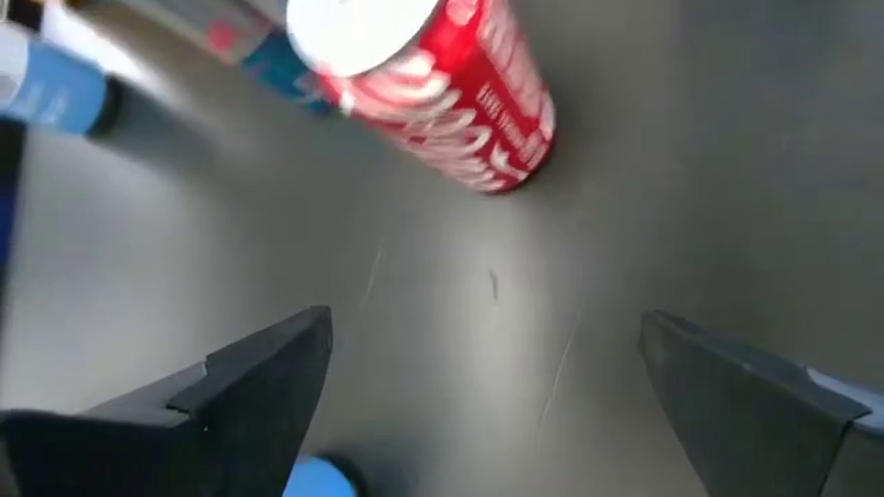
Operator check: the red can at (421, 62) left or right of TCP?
left
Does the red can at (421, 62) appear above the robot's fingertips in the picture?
yes
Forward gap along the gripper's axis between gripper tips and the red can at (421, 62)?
3.9 centimeters
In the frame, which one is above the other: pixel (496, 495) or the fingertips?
the fingertips
